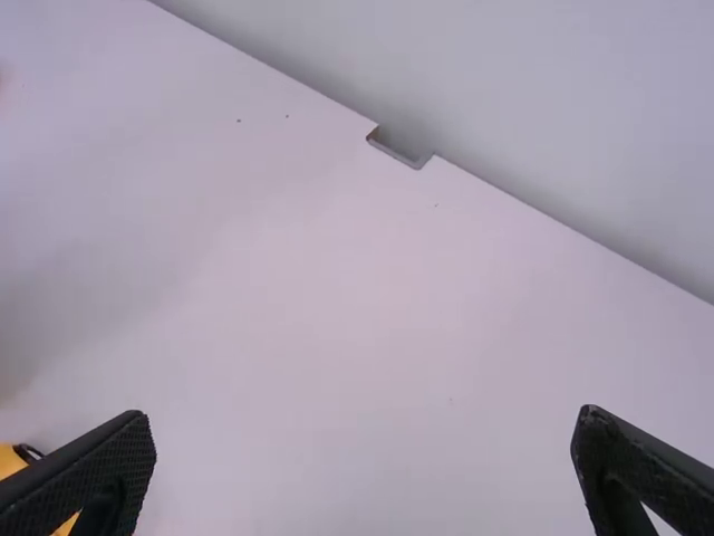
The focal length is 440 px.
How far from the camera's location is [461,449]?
28.7 cm

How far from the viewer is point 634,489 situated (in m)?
0.07

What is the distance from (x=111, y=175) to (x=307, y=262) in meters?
0.19

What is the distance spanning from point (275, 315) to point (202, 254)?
8.0cm

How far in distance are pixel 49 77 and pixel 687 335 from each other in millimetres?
638

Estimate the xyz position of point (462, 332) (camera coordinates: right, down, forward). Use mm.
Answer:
(79, 45, 333)

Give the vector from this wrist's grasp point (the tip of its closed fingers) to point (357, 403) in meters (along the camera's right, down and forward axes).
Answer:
(-0.001, 0.053, 0.201)

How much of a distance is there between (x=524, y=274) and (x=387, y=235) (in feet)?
0.40

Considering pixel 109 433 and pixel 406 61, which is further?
pixel 406 61

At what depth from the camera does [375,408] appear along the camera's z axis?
29.5cm

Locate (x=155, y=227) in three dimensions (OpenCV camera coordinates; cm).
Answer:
(-16.5, -3.7, 35.5)

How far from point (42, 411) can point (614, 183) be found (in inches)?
17.97

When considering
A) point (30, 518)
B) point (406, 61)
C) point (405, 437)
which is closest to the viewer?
point (30, 518)

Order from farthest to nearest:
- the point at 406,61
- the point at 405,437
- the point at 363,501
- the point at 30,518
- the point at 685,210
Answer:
1. the point at 406,61
2. the point at 685,210
3. the point at 405,437
4. the point at 363,501
5. the point at 30,518

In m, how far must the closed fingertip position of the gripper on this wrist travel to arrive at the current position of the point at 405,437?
0.21

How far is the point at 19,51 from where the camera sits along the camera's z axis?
45.6cm

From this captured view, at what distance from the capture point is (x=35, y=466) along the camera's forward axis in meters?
0.07

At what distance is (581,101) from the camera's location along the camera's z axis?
33.9 cm

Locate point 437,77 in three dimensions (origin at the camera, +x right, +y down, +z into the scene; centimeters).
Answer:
(7.3, -18.1, 40.3)

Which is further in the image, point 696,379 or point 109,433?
point 696,379

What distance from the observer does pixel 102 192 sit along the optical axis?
0.37m

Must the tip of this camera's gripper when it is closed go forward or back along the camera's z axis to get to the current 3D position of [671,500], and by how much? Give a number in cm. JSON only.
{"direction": "back", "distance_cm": 3.0}

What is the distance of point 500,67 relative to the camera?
360mm

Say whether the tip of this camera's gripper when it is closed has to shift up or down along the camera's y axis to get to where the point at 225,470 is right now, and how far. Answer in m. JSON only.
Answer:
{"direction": "down", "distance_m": 0.086}

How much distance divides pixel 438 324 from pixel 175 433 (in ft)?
0.65

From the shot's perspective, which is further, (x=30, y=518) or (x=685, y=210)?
(x=685, y=210)

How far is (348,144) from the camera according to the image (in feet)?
1.42
